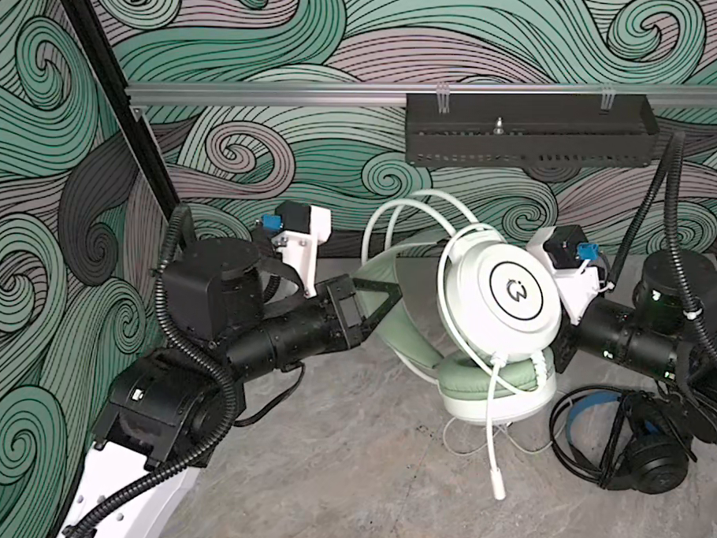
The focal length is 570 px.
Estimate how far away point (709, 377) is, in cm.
48.4
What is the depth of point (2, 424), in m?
0.738
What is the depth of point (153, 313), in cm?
111.4
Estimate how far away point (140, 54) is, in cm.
94.5
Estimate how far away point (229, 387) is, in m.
0.436
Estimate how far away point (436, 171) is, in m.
1.128
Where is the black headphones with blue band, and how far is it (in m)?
(636, 460), 0.867 m
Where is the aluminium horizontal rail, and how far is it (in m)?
(140, 97), 0.972 m
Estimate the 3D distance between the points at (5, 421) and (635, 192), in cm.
111.7
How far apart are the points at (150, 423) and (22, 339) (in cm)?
51.2
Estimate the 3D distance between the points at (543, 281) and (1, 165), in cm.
72.2
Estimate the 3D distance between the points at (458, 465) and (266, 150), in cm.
68.2
